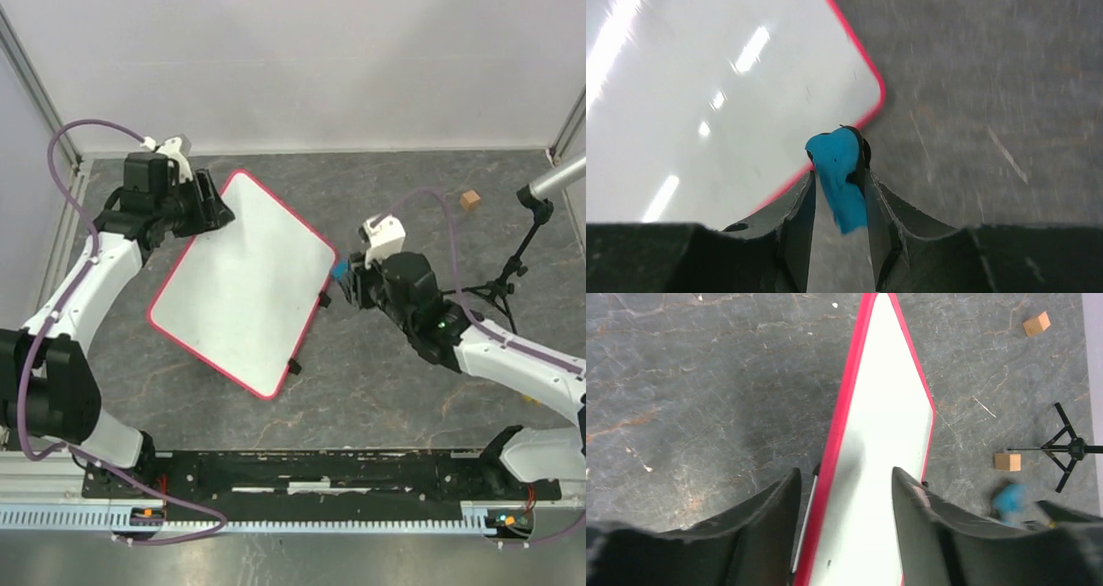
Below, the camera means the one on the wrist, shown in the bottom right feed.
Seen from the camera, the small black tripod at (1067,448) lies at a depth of 0.481 metres.
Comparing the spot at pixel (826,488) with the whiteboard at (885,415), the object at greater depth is the whiteboard at (885,415).
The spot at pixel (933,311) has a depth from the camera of 0.415 metres.
